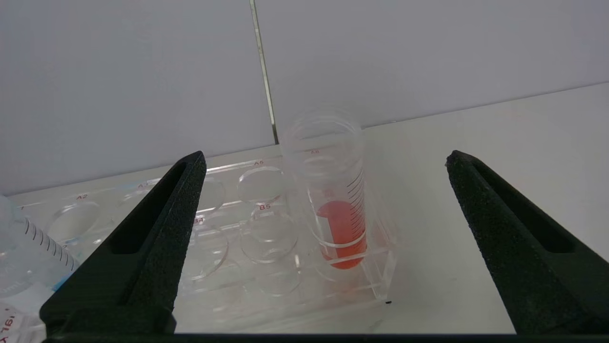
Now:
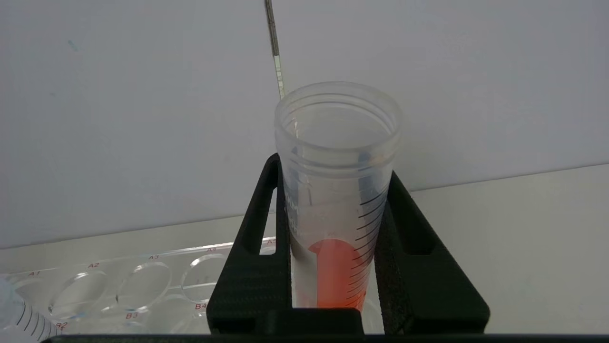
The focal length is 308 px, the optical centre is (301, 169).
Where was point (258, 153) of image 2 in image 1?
[230, 89]
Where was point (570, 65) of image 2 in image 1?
out of view
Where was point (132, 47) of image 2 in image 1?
out of view
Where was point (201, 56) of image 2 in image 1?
out of view
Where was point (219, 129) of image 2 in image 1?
[189, 63]
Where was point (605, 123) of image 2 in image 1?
[546, 53]
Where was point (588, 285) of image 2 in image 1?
[525, 191]
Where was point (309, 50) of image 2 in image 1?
out of view
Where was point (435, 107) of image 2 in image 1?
[400, 37]
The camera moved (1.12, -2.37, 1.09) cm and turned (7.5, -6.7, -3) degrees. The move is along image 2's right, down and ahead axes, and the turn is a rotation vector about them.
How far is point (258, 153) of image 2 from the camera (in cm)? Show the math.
In image 1: (230, 89)
Lens distortion: small
With the camera's turn undone = (230, 89) rotated by (-7.5, 6.7, 3) degrees = (271, 129)
Shift in y = 129 - 153 = -24 px
Pixels from centre = 129 - 169 = -40 px
Depth = (focal length · move down - pixels from centre · move ahead) / shift = (308 · (-2.37) - (-40) · 1.09) / (-24) = (-729.96 - (-43.6)) / (-24) = -686.36 / (-24) = 28.6 cm
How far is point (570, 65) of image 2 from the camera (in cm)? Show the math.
In image 1: out of view, so can't triangulate
Depth ≈ 26.1 cm
